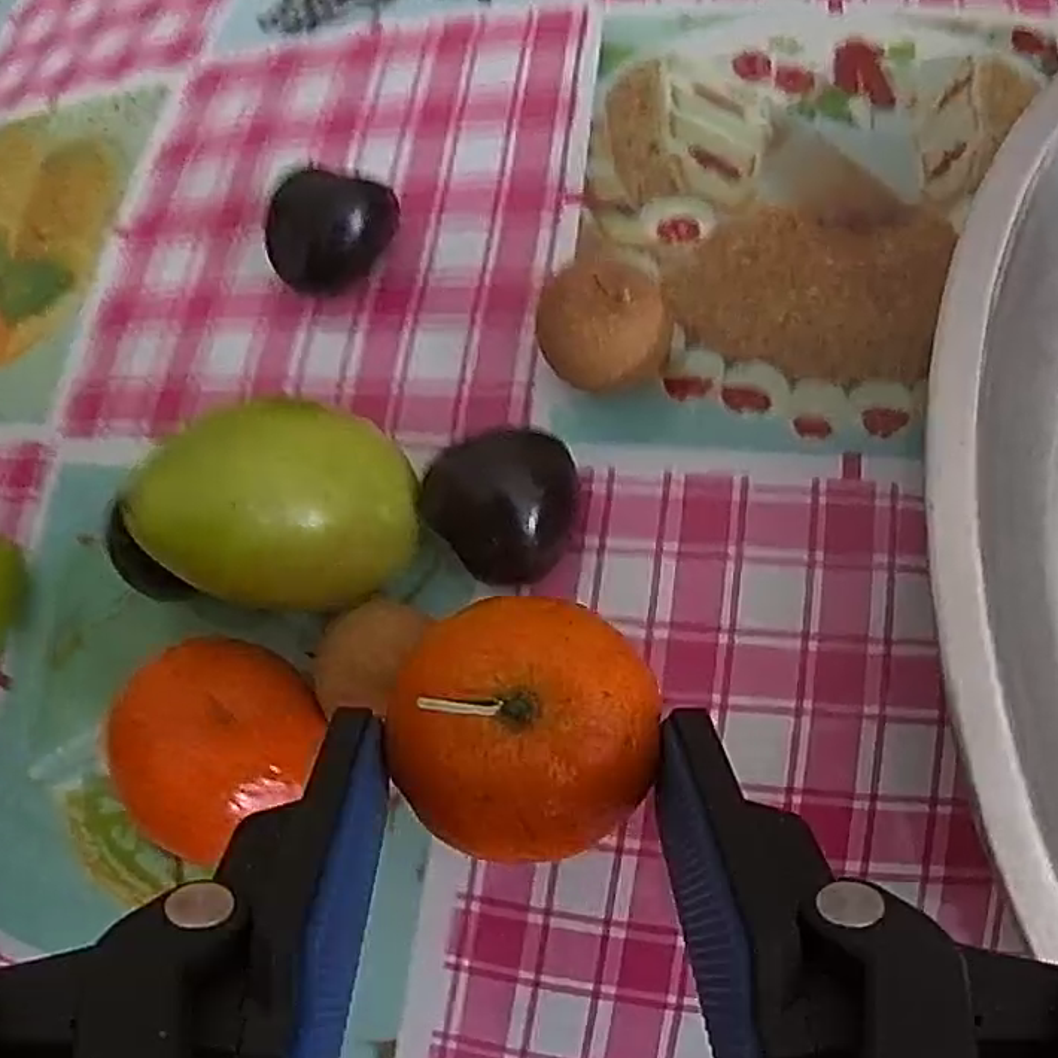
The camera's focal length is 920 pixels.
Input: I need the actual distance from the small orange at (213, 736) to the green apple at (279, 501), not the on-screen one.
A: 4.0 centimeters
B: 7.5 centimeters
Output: A
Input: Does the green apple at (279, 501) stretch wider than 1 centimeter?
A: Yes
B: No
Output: A
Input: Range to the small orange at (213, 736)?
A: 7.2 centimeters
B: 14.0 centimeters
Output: B
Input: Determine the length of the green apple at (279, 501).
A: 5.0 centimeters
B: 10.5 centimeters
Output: A
